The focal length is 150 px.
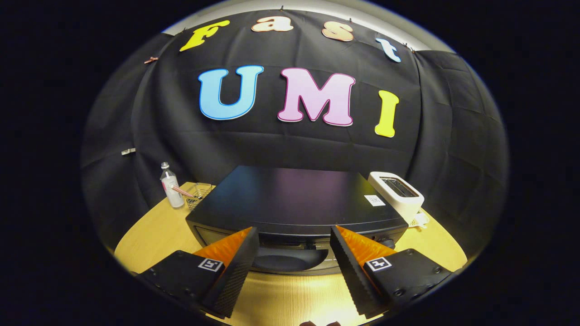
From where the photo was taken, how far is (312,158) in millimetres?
691

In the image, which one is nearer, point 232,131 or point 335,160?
point 232,131

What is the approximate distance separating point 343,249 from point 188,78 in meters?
0.88

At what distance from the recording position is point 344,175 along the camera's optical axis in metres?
0.32

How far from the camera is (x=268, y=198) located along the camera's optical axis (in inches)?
8.62

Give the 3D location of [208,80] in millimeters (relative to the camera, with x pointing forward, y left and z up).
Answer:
(479, 398, 471)

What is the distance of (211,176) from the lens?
0.66 metres

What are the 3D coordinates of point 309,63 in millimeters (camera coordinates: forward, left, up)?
(514, -71, 565)

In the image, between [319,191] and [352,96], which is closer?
[319,191]

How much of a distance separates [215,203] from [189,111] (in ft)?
2.04

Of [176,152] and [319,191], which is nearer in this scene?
[319,191]

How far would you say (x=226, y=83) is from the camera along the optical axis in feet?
1.68

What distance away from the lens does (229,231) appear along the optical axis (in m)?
0.15

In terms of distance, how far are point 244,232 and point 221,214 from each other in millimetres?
70

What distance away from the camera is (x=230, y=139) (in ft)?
2.02

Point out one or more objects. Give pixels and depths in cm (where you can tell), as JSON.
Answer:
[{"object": "black toaster oven", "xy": [294, 194], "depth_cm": 23.5}, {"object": "wooden table", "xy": [149, 235]}, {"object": "white slot toaster", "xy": [396, 192], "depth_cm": 32.1}, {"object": "dark door panel", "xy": [290, 261], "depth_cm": 13.1}, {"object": "small wire basket", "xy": [200, 192]}, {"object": "clear bottle", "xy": [168, 184]}]

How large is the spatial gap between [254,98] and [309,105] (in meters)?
0.24

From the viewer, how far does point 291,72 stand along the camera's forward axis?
20.84 inches
